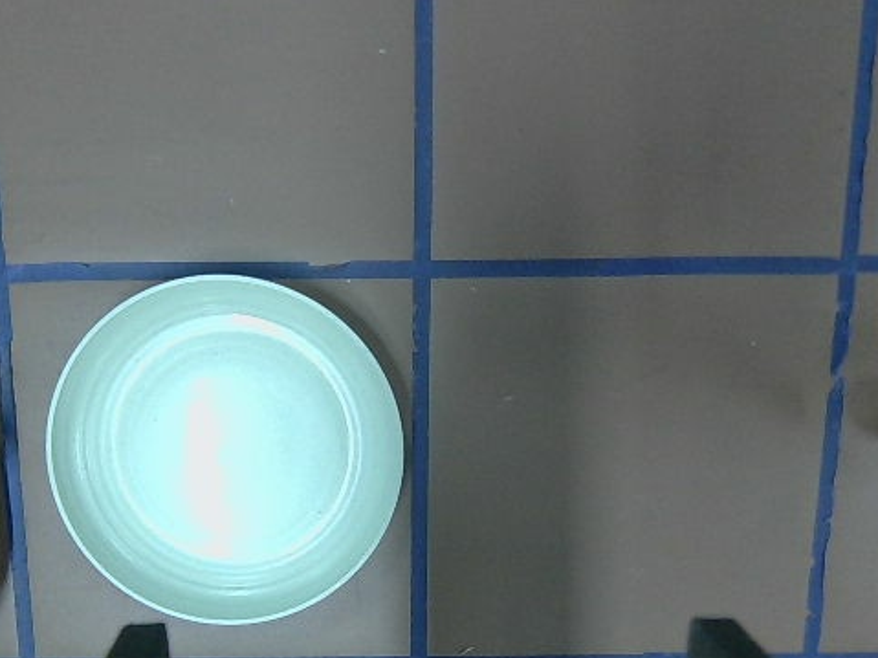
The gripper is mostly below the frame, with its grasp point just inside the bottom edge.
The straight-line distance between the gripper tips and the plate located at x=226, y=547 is 35.9 centimetres.
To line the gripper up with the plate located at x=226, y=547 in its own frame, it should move 10.1 centimetres left and 9.9 centimetres down.
